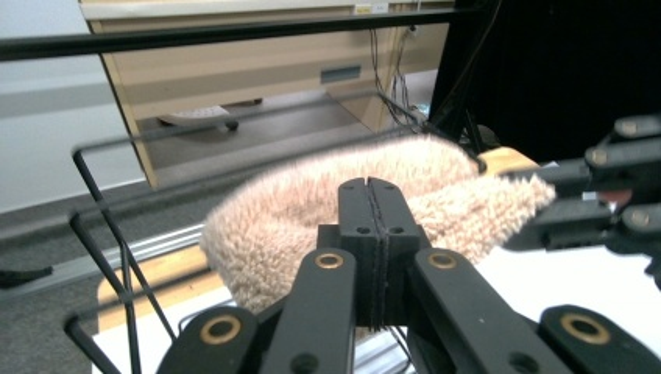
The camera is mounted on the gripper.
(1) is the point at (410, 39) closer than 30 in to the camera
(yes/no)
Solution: No
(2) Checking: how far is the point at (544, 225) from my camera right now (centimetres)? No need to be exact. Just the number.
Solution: 12
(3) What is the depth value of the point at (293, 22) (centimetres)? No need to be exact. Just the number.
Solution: 98
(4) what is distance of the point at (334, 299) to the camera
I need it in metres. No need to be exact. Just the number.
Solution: 0.06
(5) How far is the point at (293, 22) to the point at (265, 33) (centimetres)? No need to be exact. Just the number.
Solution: 10
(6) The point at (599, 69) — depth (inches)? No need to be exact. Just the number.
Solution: 47
